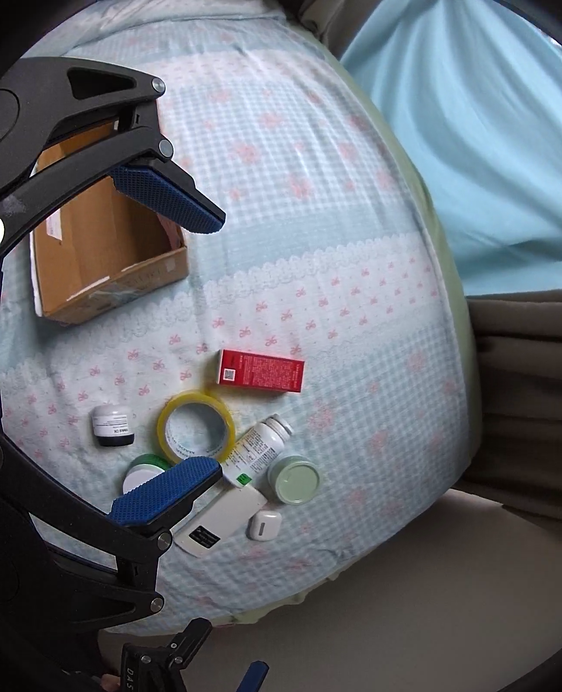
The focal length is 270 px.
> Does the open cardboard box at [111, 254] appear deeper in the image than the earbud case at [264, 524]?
no
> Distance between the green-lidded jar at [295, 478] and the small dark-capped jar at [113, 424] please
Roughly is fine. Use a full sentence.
The green-lidded jar at [295, 478] and the small dark-capped jar at [113, 424] sit about 25 cm from each other.
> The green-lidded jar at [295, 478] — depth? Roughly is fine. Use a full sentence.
The camera sees the green-lidded jar at [295, 478] at a depth of 34 cm.
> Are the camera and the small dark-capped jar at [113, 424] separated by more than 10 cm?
yes
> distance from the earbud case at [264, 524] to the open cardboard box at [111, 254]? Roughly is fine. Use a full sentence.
distance from the earbud case at [264, 524] to the open cardboard box at [111, 254] is roughly 45 cm
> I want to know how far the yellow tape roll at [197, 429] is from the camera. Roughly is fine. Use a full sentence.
The yellow tape roll at [197, 429] appears at a camera distance of 33 cm.
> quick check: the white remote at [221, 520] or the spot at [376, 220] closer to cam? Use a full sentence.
When the white remote at [221, 520] and the spot at [376, 220] are compared by distance to the camera, the closer is the white remote at [221, 520].
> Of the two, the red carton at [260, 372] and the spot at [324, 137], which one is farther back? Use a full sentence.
Seen from the camera, of the red carton at [260, 372] and the spot at [324, 137] the further one is the spot at [324, 137].
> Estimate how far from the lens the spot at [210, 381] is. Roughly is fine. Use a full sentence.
The camera is separated from the spot at [210, 381] by 34 cm.
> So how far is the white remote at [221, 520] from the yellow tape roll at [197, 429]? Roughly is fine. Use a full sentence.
The distance from the white remote at [221, 520] to the yellow tape roll at [197, 429] is 15 cm.
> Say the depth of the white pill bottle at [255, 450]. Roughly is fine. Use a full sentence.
From the viewpoint of this photo, the white pill bottle at [255, 450] is 32 cm away.
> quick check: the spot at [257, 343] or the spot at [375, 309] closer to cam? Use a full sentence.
Of the spot at [257, 343] and the spot at [375, 309], the one in front from the camera's view is the spot at [257, 343].
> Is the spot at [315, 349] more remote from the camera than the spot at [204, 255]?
yes
